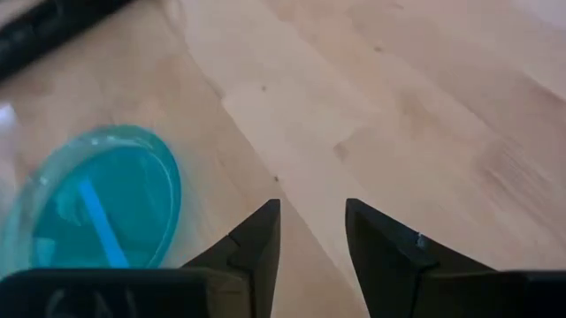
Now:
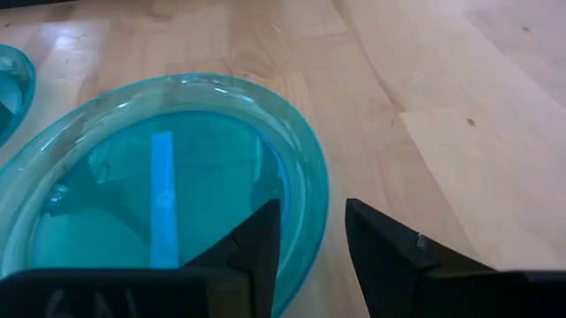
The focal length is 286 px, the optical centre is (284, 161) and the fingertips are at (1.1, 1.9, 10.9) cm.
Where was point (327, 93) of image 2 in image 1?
[176, 106]
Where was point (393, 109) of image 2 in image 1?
[217, 98]
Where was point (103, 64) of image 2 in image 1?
[20, 146]
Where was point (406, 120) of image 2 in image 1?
[225, 104]
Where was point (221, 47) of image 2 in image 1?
[98, 98]
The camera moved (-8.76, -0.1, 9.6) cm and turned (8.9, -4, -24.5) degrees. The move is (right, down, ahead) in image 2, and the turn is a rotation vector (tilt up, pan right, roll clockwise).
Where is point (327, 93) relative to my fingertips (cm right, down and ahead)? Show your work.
Match in image 1: (176, 106)
Lens distortion: small
With the camera's turn undone = (176, 106) rotated by (-8.9, 4, 24.5) degrees = (222, 117)
Disparity in x = 222 - 327 = -105 px
Pixels from centre = 222 - 284 = -62 px
Depth = (focal length * move right - pixels from centre * move ahead) / disparity = (286 * (-8.76) - (-62) * 9.6) / (-105) = (-2505.36 - (-595.2)) / (-105) = -1910.16 / (-105) = 18.2 cm
Right of the camera = (x - centre x) * depth / focal length = (327 - 284) * 18.2 / 286 = 2.7 cm
Down from the camera = (y - centre y) * depth / focal length = (93 - 161) * 18.2 / 286 = -4.3 cm
From the fingertips = (right, down, depth) - fingertips = (2.7, -4.3, 18.2) - (1.1, 1.9, 10.9) = (1.6, -6.2, 7.3) cm
Is that point where the fingertips would close? no
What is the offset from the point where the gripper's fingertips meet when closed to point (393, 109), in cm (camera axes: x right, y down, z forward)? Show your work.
Match in image 1: (217, 98)
Lens distortion: small
With the camera's turn undone = (217, 98) rotated by (-8.9, 4, 24.5) degrees = (260, 126)
Disparity in x = 260 - 393 = -133 px
Pixels from centre = 260 - 284 = -24 px
Depth = (focal length * move right - pixels from centre * move ahead) / disparity = (286 * (-8.76) - (-24) * 9.6) / (-133) = (-2505.36 - (-230.4)) / (-133) = -2274.96 / (-133) = 17.1 cm
Right of the camera = (x - centre x) * depth / focal length = (393 - 284) * 17.1 / 286 = 6.5 cm
Down from the camera = (y - centre y) * depth / focal length = (109 - 161) * 17.1 / 286 = -3.1 cm
From the fingertips = (right, down, depth) - fingertips = (6.5, -3.1, 17.1) - (1.1, 1.9, 10.9) = (5.4, -5.0, 6.2) cm
Is that point where the fingertips would close? no
